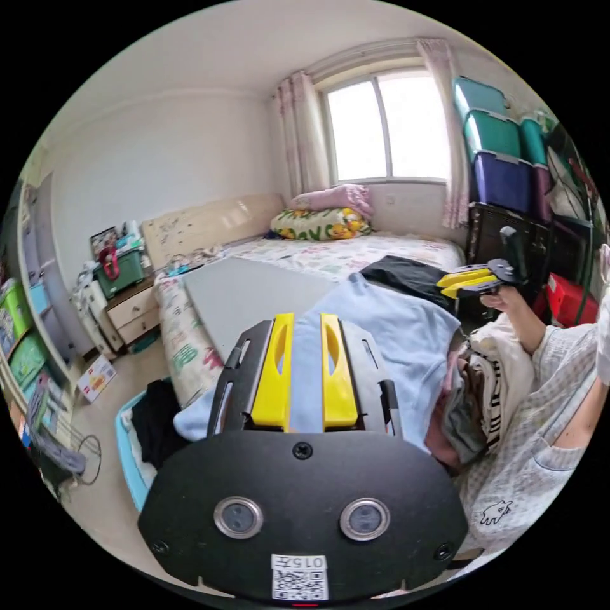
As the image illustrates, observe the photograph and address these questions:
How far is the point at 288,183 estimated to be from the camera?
2.776 m

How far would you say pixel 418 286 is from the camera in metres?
0.722

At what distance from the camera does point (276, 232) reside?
98.64 inches

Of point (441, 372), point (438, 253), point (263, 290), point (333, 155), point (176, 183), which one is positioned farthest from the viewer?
point (333, 155)

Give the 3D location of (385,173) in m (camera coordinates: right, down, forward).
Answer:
(1.157, -2.030, 2.002)

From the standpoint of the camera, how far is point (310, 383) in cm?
34.4

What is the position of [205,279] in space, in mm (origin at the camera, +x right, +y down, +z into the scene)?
(-797, -248, 1261)

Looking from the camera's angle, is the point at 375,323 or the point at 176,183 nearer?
the point at 375,323

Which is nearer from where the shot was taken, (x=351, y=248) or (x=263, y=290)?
(x=263, y=290)

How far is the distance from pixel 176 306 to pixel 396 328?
119.2 centimetres

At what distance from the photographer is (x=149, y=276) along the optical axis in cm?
175.7

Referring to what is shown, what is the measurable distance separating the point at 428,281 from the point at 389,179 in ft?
6.787

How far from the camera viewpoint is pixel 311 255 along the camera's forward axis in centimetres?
140.7

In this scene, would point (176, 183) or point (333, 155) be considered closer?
point (176, 183)

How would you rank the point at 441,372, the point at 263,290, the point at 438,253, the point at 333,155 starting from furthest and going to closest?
the point at 333,155 → the point at 438,253 → the point at 263,290 → the point at 441,372

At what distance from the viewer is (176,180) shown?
1.761 meters

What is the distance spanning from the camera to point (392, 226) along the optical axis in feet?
6.943

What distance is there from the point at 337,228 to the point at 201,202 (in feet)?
7.089

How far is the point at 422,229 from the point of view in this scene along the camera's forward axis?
1851 millimetres

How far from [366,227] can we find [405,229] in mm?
551

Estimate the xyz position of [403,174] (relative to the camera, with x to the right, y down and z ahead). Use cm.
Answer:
(135.9, -191.4, 183.1)

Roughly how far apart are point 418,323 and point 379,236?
185.5 centimetres

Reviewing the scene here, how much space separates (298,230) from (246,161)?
1883mm
